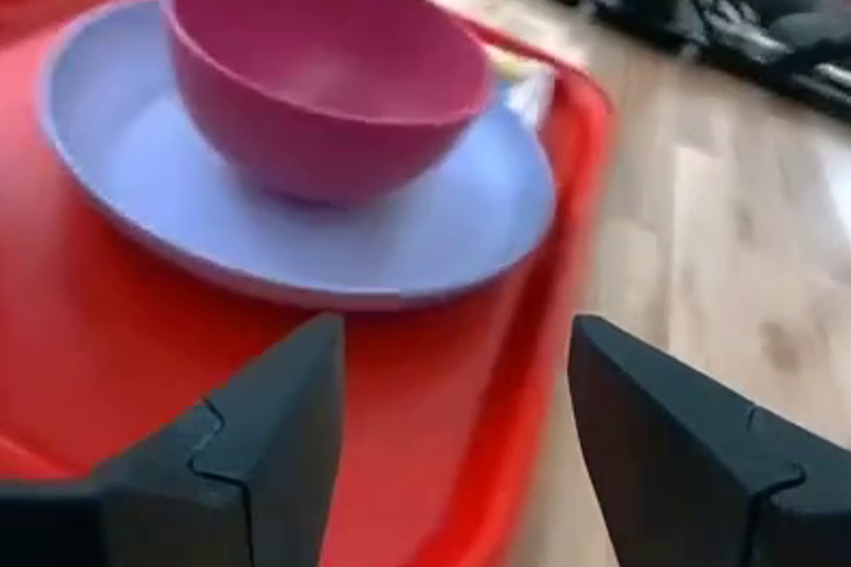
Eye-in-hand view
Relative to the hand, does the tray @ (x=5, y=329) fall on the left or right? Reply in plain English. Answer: Easy: left.
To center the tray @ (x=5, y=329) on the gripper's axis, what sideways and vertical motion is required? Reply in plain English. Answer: Shift 15 cm left and 6 cm down.
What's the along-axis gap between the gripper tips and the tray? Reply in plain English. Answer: About 12 cm.
